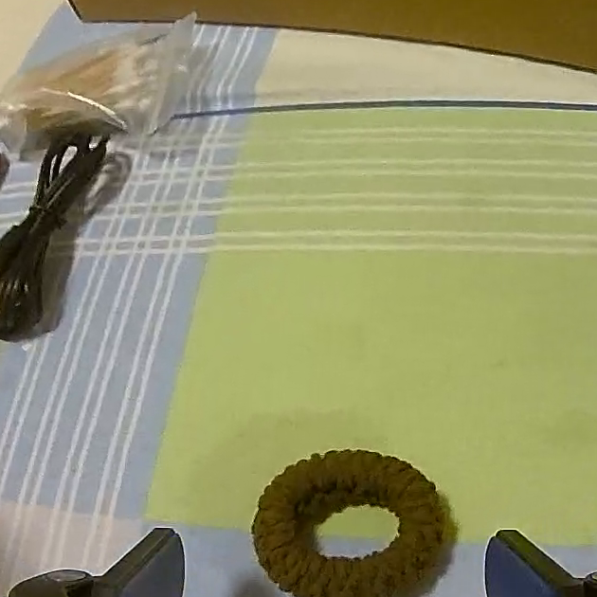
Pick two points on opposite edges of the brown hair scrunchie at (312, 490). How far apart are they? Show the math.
Real size ≈ 5.3 cm
Opposite edges: (252, 529), (450, 529)
Apparent size = 450 - 252 = 198 px
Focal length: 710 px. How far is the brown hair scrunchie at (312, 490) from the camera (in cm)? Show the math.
Distance = focal length * real size / apparent size = 710 * 5.3 / 198 = 19.0 cm
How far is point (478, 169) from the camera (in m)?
0.250
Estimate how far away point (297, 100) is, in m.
0.282
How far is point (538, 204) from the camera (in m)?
0.239
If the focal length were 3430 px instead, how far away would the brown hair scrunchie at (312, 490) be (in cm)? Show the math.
Distance = focal length * real size / apparent size = 3430 * 5.3 / 198 = 91.8 cm
